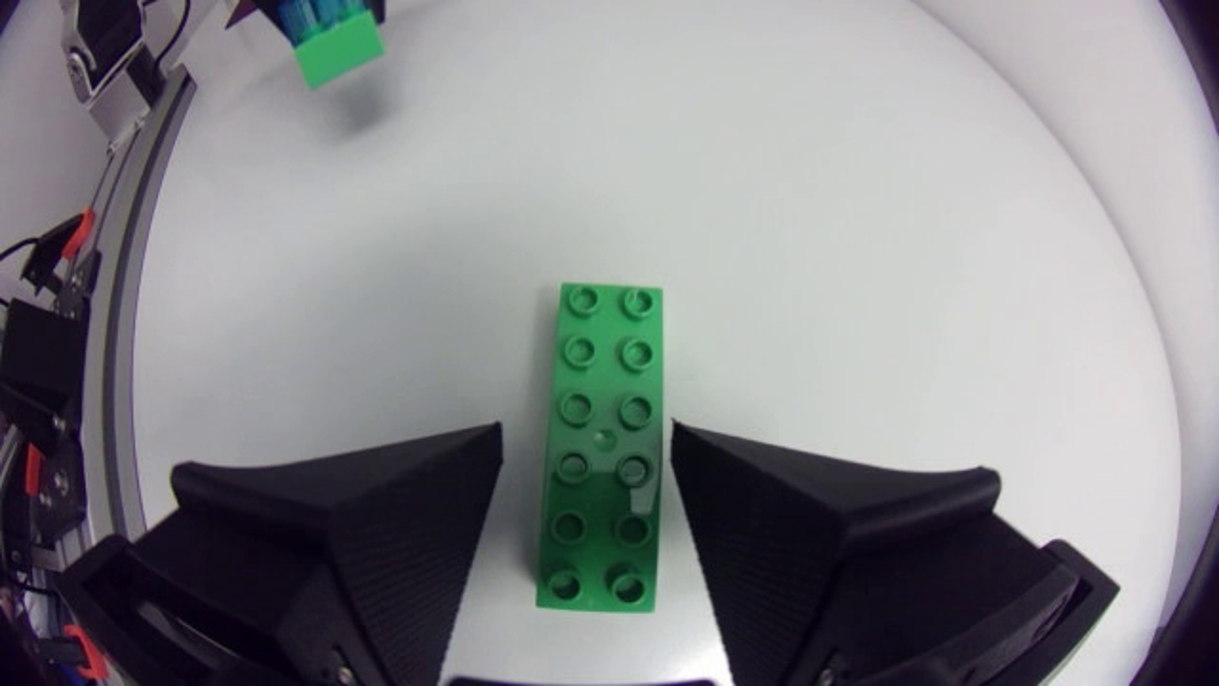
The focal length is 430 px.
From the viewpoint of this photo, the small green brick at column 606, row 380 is 0.12 metres away.
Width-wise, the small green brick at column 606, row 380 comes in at 0.03 metres.
